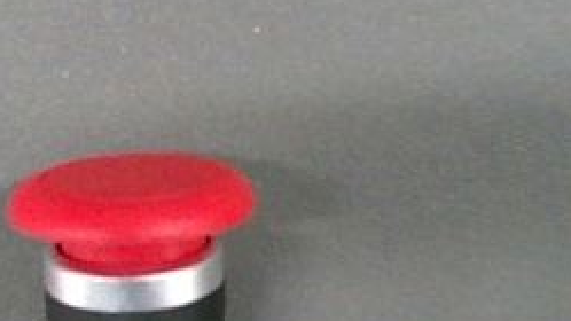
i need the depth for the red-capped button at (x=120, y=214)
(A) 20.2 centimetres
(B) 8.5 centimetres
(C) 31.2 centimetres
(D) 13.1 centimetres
D
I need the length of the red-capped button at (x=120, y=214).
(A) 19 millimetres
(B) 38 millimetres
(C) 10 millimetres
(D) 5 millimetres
B
